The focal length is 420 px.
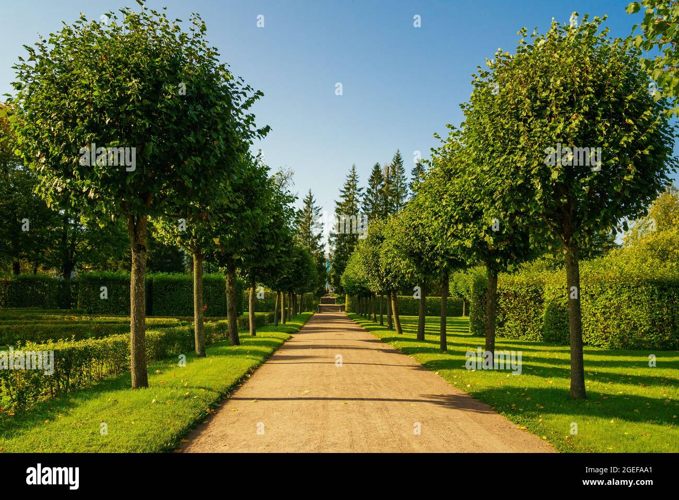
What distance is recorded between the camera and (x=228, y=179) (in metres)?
9.43

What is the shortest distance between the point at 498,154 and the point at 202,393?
8.67 meters

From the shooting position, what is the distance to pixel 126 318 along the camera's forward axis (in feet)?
77.9

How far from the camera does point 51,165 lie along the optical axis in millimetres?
8648

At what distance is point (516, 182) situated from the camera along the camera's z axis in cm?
909

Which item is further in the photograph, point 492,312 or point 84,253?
point 84,253

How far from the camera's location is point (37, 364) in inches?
346

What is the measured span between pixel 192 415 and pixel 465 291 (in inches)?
1594

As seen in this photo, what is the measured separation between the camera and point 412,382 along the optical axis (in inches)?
472

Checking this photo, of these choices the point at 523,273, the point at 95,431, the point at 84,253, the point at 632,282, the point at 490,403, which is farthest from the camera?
the point at 84,253

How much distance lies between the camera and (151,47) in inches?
353

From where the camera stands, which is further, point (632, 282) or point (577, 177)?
point (632, 282)

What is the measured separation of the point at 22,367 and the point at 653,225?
155ft

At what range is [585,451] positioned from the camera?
20.9ft

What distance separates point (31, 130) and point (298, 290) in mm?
37105

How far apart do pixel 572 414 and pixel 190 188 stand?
9151 millimetres

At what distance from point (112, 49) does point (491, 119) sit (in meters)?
8.40

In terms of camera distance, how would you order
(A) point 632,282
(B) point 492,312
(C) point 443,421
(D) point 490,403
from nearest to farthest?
(C) point 443,421 → (D) point 490,403 → (B) point 492,312 → (A) point 632,282

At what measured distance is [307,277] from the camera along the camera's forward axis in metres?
41.8

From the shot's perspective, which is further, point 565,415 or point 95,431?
point 565,415

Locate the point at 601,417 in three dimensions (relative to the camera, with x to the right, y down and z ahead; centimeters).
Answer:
(515, 329, 831)

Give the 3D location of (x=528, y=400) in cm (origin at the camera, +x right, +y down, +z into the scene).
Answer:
(430, 343, 963)

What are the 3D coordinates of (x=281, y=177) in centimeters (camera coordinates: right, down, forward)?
(-628, -783, 4566)
